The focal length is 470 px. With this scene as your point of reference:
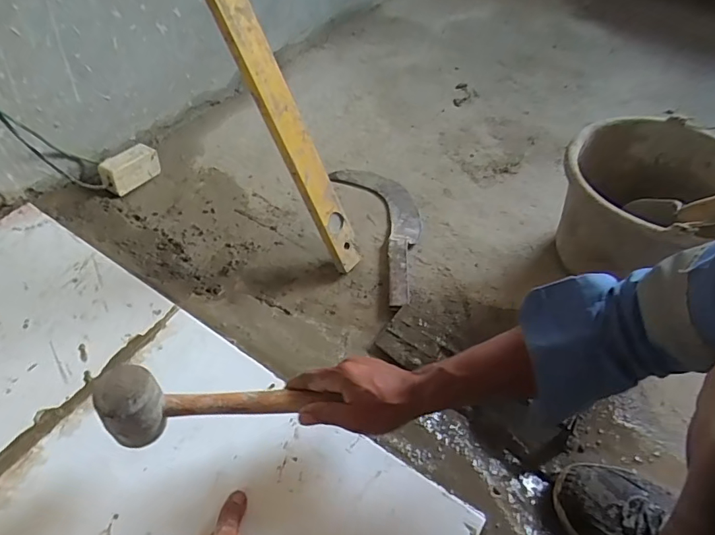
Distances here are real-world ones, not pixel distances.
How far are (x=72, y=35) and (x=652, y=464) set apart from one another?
1048 millimetres

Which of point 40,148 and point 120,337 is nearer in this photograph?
point 120,337

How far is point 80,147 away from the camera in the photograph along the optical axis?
0.856 meters

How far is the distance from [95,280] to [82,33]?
1.325 feet

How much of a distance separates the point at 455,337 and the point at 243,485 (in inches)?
13.64

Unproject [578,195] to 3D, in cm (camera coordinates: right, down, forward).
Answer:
(30.6, -10.0, 64.6)

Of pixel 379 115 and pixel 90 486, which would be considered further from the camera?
pixel 379 115

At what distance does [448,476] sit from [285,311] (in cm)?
33.6

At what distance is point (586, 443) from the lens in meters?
0.612

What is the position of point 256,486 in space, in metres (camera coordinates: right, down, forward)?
(-0.118, 0.255, 0.541)

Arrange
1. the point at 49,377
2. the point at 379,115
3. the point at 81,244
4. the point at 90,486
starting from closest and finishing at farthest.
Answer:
the point at 90,486
the point at 49,377
the point at 81,244
the point at 379,115

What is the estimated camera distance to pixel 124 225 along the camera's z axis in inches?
31.59

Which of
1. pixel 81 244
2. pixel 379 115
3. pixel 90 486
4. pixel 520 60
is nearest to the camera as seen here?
pixel 90 486

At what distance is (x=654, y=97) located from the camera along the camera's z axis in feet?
3.899

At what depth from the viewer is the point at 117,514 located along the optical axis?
1.696ft

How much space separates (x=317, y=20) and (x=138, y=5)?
0.534 m

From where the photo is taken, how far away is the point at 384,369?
51.1cm

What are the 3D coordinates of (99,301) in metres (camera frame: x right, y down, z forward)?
(-0.381, 0.050, 0.690)

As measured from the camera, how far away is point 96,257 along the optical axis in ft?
2.441

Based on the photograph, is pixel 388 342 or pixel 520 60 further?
pixel 520 60

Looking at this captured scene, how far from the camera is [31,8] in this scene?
2.245ft

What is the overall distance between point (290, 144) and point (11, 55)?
17.21 inches

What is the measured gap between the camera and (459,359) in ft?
1.586
